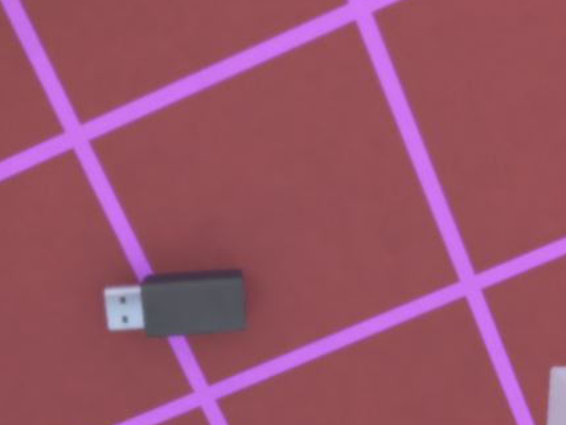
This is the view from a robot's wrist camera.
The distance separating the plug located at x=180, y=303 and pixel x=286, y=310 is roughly 2.1 centimetres.
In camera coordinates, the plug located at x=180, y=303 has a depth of 12.3 centimetres.
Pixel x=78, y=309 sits 13.0 centimetres from the camera.
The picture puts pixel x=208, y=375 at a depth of 13.4 centimetres.
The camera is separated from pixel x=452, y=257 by 13.2 centimetres.
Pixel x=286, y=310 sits 13.2 centimetres from the camera.
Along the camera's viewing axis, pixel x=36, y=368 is 13.2 centimetres out.
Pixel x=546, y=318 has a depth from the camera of 13.5 centimetres.
